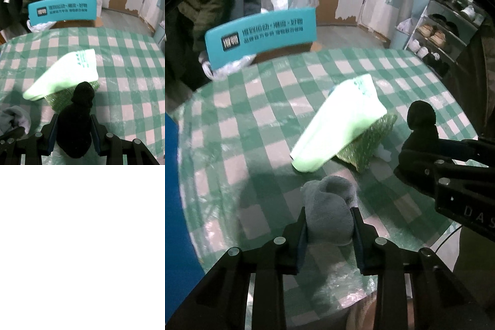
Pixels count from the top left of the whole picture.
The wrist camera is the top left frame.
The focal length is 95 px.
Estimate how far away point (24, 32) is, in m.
0.638
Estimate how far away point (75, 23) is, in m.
0.409
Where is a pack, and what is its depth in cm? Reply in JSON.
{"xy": [65, 75], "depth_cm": 17.6}
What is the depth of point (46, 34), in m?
0.257
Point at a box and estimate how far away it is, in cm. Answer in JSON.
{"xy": [61, 100], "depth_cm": 17.7}
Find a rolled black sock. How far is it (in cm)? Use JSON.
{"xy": [78, 117], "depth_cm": 9.8}
